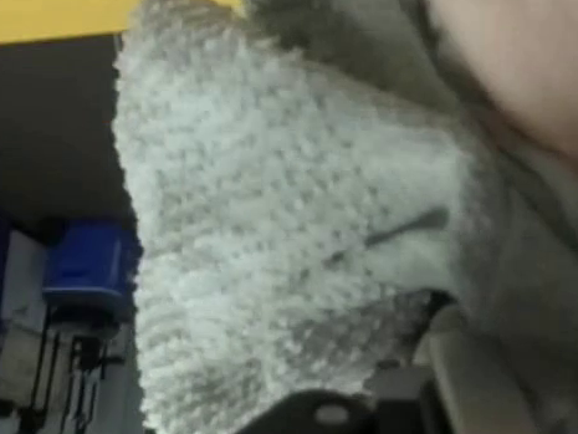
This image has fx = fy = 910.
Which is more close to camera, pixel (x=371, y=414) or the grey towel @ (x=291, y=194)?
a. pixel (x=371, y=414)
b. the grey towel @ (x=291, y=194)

a

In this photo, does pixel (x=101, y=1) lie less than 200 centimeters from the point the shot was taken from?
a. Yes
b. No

a

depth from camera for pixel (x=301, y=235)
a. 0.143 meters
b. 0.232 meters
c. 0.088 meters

a

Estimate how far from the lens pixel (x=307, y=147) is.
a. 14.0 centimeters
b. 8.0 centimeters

a

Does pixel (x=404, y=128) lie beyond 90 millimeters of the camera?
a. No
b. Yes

b

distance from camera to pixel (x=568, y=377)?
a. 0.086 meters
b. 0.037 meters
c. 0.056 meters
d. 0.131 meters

d

